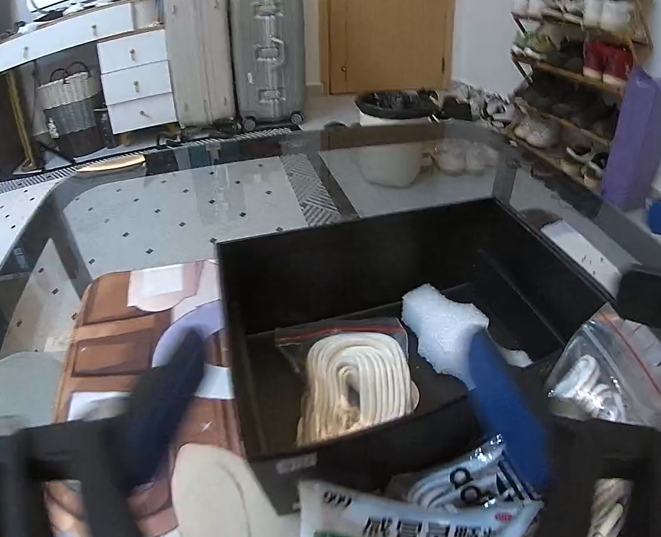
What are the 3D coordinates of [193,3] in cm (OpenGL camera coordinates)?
(-63.1, 116.6, -134.1)

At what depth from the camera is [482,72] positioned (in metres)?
2.07

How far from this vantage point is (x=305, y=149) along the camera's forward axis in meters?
0.51

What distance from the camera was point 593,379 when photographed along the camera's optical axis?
11.8 cm

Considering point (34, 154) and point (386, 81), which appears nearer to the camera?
point (34, 154)

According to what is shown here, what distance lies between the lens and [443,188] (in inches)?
16.52

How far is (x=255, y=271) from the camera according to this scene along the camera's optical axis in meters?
0.20

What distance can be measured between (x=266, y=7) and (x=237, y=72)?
1.135ft

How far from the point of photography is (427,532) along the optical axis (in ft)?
0.34

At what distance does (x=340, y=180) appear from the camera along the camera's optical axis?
440 mm

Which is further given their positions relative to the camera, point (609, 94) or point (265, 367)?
point (609, 94)

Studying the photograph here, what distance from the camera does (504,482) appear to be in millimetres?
119

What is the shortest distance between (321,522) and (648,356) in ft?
0.82

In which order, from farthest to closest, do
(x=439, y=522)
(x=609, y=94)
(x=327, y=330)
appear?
(x=609, y=94), (x=327, y=330), (x=439, y=522)

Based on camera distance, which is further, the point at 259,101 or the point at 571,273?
the point at 259,101

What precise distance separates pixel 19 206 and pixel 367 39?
2.20m

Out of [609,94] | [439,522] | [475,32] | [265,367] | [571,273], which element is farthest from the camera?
[475,32]

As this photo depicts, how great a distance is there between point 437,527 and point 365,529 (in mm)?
24

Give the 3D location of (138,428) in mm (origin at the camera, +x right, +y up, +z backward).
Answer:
(-39, -33, -66)

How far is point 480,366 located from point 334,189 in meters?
0.35

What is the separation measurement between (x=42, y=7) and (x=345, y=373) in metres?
2.44

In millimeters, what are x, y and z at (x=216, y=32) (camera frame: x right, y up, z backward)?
(-536, 1065, -1467)

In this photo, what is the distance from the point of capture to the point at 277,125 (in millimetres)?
1824
